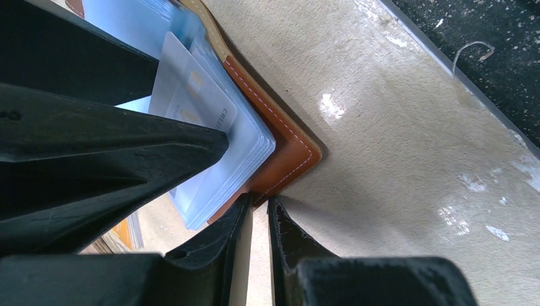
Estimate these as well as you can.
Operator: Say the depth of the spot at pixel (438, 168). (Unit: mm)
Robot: Roughly 98 millimeters from the viewpoint.
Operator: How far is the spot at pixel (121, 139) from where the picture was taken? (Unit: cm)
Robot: 7.7 centimeters or so.
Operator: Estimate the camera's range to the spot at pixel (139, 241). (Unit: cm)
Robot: It's roughly 28.8 centimeters from the lens.
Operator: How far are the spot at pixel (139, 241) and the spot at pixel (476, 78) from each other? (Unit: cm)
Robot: About 31.1 centimeters.
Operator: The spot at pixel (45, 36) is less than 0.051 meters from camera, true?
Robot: No
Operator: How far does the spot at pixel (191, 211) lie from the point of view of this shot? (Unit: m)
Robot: The spot at pixel (191, 211) sits about 0.171 meters away.
